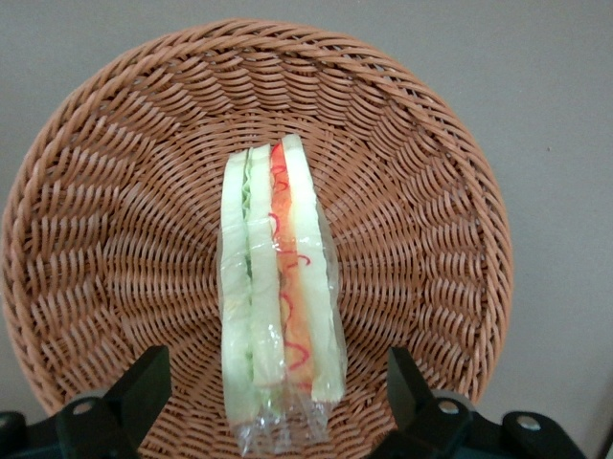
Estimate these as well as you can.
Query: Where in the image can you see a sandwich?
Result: (278, 295)
